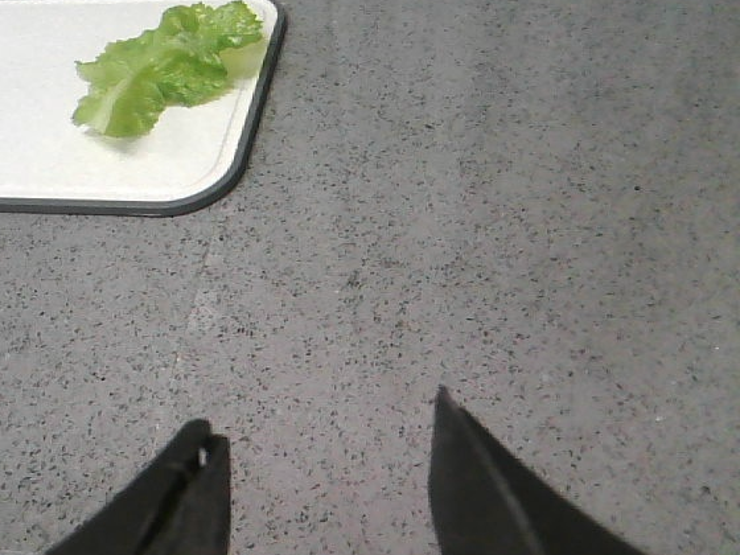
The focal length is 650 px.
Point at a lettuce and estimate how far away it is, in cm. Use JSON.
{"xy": [167, 65], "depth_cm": 44.5}
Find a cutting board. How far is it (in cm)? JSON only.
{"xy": [0, 102], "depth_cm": 46.6}
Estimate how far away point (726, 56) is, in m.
0.429
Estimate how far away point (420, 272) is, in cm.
34.1
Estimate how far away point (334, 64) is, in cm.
46.6
